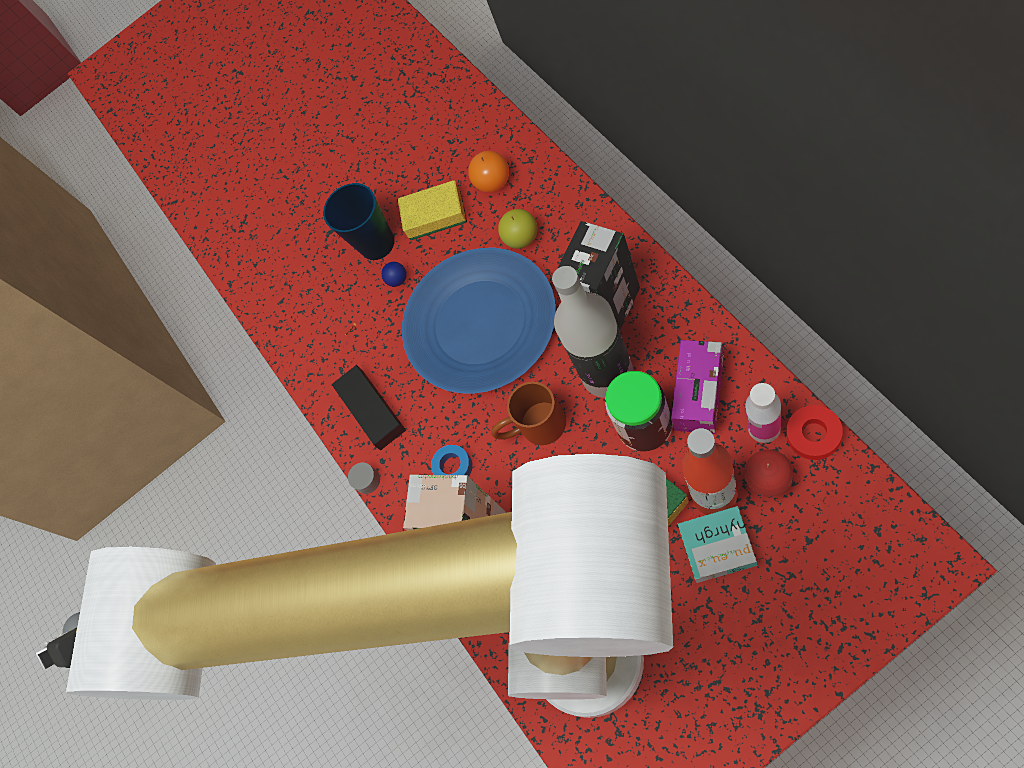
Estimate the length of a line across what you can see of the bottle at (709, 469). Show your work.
Real size ≈ 5.6 cm
Opposite edges: (685, 476), (731, 463)
Size in the image = sqrt((731 - 685)^2 + (476 - 463)^2) = 48 px
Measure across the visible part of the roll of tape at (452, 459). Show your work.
Real size ≈ 5.8 cm
Opposite edges: (432, 459), (471, 460)
Size in the image = sqrt((471 - 432)^2 + (460 - 459)^2) = 39 px
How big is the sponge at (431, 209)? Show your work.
Real size ≈ 10.3 cm
Opposite edges: (401, 220), (462, 200)
Size in the image = sqrt((462 - 401)^2 + (220 - 200)^2) = 64 px
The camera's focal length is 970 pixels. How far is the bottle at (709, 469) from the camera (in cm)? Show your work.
Distance from the camera = focal length * real size / size in the image = 970 * 5.6 / 48 = 113.2 cm
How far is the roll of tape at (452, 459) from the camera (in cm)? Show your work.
Distance from the camera = focal length * real size / size in the image = 970 * 5.8 / 39 = 144.3 cm
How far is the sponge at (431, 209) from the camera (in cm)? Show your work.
Distance from the camera = focal length * real size / size in the image = 970 * 10.3 / 64 = 156.1 cm
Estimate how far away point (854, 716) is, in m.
1.818
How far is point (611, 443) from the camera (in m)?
1.367
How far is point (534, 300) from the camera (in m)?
1.469
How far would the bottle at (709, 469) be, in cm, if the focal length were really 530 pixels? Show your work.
Distance from the camera = focal length * real size / size in the image = 530 * 5.6 / 48 = 61.8 cm
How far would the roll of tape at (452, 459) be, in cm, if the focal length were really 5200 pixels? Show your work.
Distance from the camera = focal length * real size / size in the image = 5200 * 5.8 / 39 = 773.3 cm
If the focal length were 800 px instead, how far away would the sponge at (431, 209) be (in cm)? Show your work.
Distance from the camera = focal length * real size / size in the image = 800 * 10.3 / 64 = 128.8 cm
